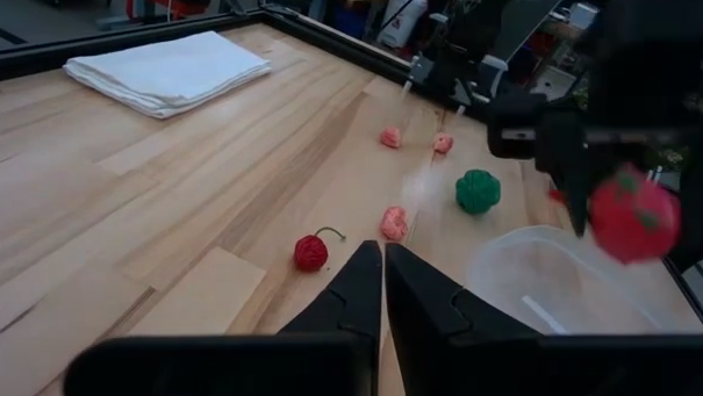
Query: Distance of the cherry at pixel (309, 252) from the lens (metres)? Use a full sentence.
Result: The distance between the lens and the cherry at pixel (309, 252) is 0.280 metres.
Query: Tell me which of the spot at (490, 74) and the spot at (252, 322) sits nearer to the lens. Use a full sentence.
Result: Of the two, the spot at (490, 74) and the spot at (252, 322), the one nearest the camera is the spot at (252, 322).
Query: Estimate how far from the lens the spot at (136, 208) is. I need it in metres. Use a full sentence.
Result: The picture puts the spot at (136, 208) at a depth of 0.272 metres.
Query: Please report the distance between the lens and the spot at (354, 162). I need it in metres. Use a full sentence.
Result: In this image, the depth of the spot at (354, 162) is roughly 0.433 metres.
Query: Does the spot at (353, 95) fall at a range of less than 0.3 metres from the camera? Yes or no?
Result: No
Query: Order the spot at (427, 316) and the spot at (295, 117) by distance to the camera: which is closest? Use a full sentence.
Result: In the comparison between the spot at (427, 316) and the spot at (295, 117), the closer to the camera is the spot at (427, 316).
